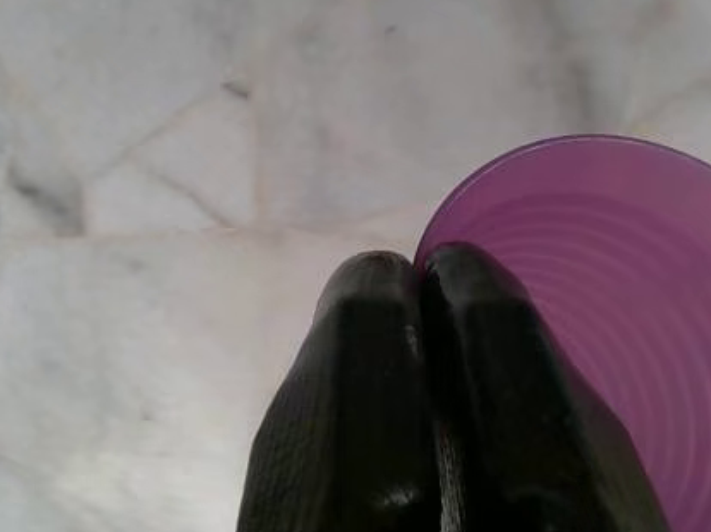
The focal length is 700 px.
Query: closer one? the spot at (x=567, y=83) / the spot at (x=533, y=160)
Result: the spot at (x=533, y=160)
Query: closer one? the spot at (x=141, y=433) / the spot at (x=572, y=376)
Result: the spot at (x=572, y=376)
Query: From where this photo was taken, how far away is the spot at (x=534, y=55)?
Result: approx. 0.780 m
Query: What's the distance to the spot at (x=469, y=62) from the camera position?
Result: approx. 0.781 m
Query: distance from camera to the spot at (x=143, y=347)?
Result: approx. 0.745 m
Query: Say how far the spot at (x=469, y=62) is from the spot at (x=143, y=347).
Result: approx. 0.474 m
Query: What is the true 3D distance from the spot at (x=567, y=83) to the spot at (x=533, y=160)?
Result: approx. 0.707 m
